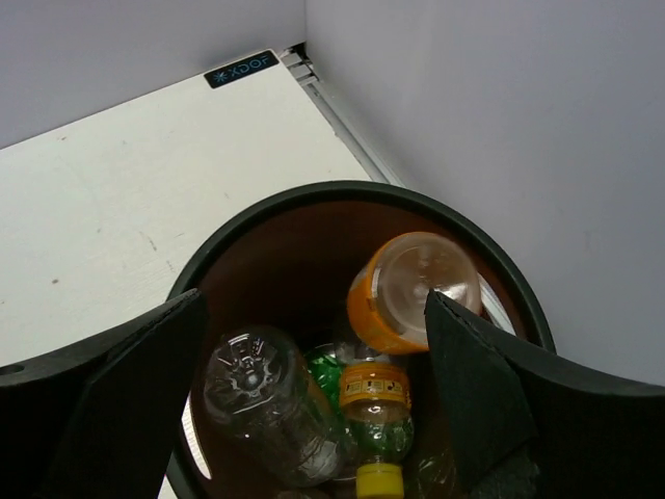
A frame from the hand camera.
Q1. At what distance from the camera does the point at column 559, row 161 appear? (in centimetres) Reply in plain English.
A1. The point at column 559, row 161 is at a depth of 34.1 cm.

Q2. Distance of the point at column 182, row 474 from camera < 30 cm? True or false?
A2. True

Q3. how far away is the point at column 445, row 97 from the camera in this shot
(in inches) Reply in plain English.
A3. The point at column 445, row 97 appears at a camera distance of 16.7 in.

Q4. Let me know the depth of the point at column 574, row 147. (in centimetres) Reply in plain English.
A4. The point at column 574, row 147 has a depth from the camera of 32.3 cm.

